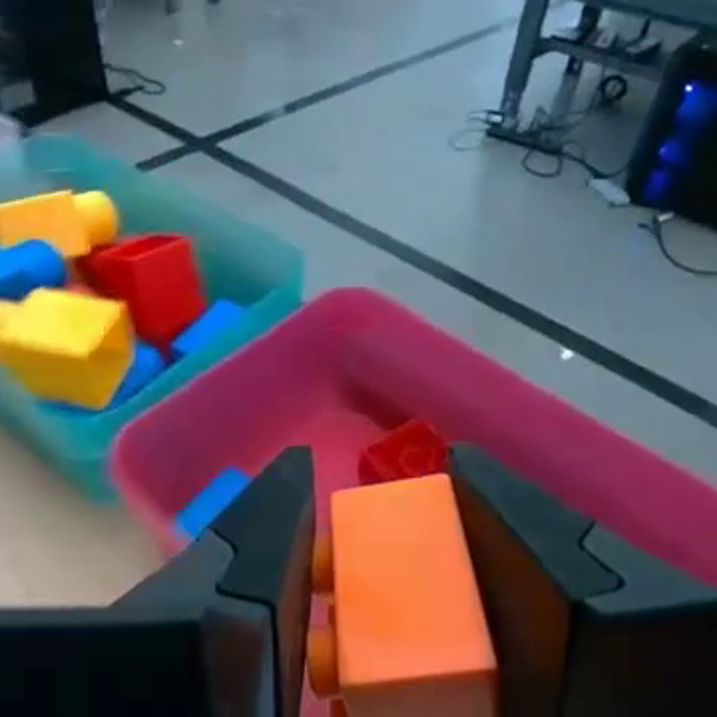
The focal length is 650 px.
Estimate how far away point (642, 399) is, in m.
1.451
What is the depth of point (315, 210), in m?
1.988
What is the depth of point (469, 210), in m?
2.021
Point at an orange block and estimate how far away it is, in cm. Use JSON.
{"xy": [411, 664], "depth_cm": 7.5}
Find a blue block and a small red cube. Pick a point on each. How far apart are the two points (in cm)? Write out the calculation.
Blue block: pixel (224, 480), depth ≈ 22.8 cm
Small red cube: pixel (411, 455), depth ≈ 25.1 cm
Difference in the image plane ≈ 6.9 cm
Depth difference = 25.1 - 22.8 = 2.3 cm
Total distance = sqrt(difference in the image plane^2 + depth difference^2) = sqrt(6.9^2 + 2.3^2) = 7.3 cm
